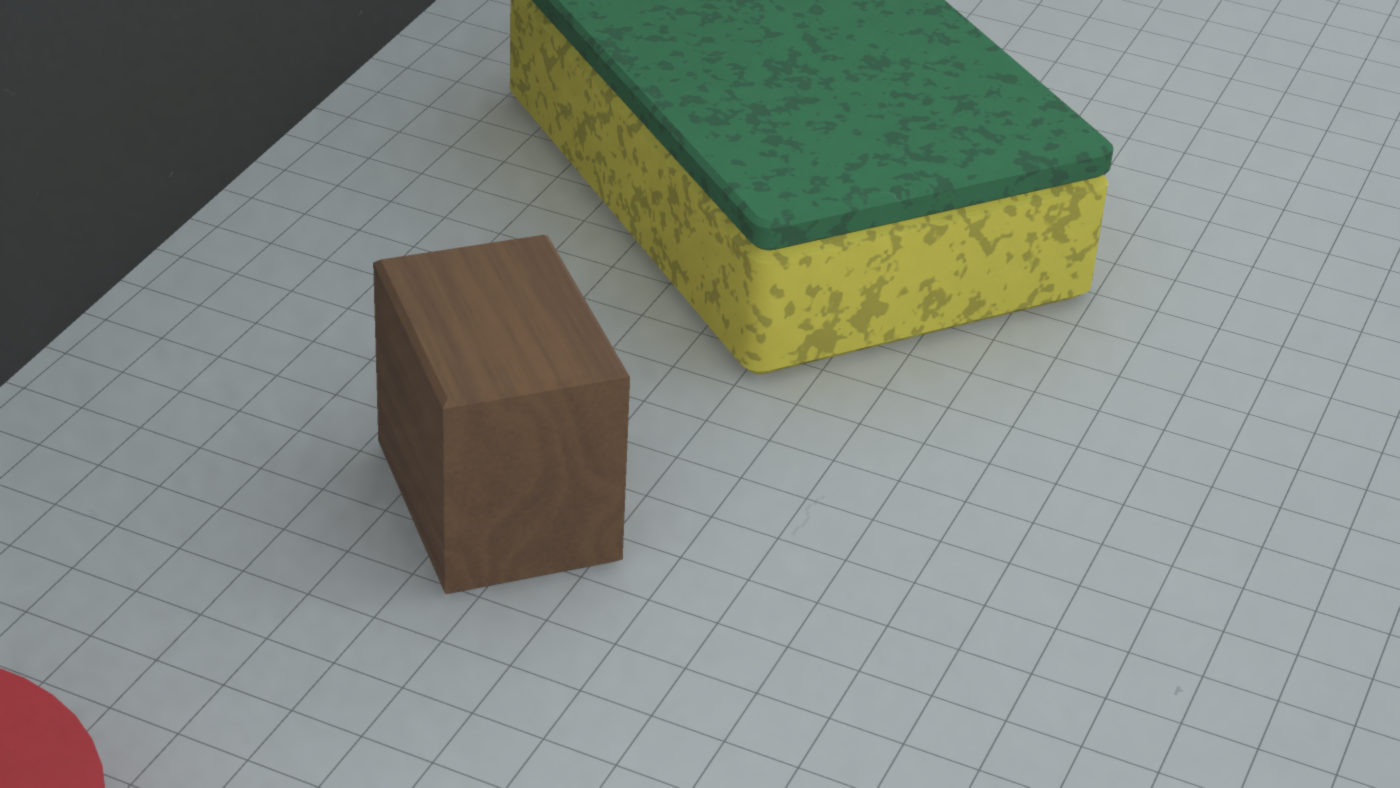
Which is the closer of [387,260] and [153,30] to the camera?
[387,260]

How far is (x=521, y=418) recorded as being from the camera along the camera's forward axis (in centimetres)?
38.8

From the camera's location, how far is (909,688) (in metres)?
0.39

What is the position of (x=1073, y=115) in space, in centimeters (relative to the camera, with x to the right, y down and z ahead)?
(6.7, -5.0, 47.0)

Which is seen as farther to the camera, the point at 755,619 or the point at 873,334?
the point at 873,334

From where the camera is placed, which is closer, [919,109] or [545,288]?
[545,288]

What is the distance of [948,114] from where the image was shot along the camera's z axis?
0.47 m

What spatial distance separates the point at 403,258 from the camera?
41.2cm

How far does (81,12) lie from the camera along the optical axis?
435 millimetres

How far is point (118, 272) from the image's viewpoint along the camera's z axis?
468 millimetres

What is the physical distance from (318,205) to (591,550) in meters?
0.12

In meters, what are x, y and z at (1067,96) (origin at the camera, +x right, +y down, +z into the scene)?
(0.076, -0.062, 0.543)

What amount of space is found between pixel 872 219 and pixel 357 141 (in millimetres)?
121

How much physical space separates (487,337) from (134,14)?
103 mm

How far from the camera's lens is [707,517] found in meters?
0.42

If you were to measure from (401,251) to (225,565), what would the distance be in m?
0.09

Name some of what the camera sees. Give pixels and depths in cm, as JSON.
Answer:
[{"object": "block", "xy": [500, 412], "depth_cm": 38.6}]

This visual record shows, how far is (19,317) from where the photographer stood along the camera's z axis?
442 mm
